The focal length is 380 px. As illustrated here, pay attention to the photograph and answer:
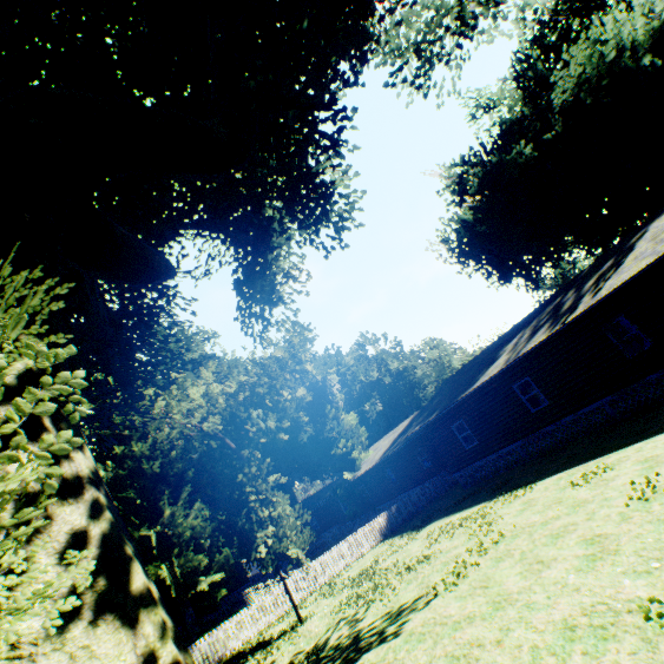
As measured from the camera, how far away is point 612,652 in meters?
4.19

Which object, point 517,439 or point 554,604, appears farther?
point 517,439

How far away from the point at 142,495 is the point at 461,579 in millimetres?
28528

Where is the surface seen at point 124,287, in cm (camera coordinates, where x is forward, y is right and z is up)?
(2211, -1190, 253)

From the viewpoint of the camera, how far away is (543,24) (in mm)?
30755

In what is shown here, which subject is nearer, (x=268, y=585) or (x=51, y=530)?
(x=51, y=530)

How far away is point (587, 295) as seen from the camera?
1600 centimetres

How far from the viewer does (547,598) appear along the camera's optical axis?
6044mm

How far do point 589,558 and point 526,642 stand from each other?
2195 mm

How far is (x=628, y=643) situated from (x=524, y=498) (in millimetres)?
9562

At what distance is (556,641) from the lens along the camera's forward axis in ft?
16.2

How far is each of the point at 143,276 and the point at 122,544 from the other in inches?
396

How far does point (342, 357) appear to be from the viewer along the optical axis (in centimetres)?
4769

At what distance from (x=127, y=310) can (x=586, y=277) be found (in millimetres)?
22932

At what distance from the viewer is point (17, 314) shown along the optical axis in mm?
1114

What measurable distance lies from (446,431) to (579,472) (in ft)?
36.8

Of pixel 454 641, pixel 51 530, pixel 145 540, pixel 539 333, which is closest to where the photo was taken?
pixel 51 530

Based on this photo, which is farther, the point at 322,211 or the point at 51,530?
the point at 322,211

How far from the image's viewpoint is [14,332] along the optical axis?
1052mm

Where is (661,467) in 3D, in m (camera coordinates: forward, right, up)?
(8.48, 7.66, -3.16)

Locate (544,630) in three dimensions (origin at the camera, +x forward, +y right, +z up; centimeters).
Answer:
(530, 314, -441)

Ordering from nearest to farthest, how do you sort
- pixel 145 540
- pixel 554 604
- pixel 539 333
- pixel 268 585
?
pixel 554 604, pixel 539 333, pixel 268 585, pixel 145 540

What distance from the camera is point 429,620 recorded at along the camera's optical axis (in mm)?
7873
